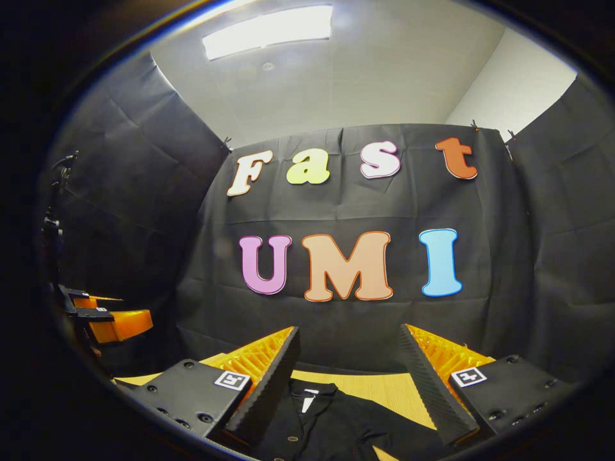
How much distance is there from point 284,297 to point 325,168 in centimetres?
74.5

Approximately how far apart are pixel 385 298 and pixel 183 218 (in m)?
1.172

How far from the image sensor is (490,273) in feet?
1.905

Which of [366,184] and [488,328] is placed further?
[366,184]

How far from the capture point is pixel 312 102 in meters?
1.942

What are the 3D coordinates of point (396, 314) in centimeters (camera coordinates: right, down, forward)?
(33.0, 35.6, 68.8)

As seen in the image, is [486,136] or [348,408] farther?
[486,136]

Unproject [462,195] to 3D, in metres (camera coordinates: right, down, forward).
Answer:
(0.673, -0.199, 0.744)

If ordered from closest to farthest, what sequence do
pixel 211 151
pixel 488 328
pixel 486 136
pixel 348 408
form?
pixel 348 408 → pixel 488 328 → pixel 486 136 → pixel 211 151

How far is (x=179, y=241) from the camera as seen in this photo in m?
1.092

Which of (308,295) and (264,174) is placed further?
(264,174)

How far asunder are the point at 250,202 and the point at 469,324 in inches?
49.28

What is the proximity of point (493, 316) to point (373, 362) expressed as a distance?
537 millimetres

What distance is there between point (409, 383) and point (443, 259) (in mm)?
552

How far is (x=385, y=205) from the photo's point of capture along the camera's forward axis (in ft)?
2.832

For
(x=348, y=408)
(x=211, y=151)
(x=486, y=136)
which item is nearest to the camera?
(x=348, y=408)

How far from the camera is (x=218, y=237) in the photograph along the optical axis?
115.7 centimetres

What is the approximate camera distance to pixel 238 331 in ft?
2.970

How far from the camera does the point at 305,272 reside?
88.5 cm

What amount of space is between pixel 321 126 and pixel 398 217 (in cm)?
206.2

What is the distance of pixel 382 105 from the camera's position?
189.2cm

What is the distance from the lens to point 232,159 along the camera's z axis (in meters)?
1.392

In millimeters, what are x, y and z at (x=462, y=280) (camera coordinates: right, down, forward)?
(583, 204, 626)
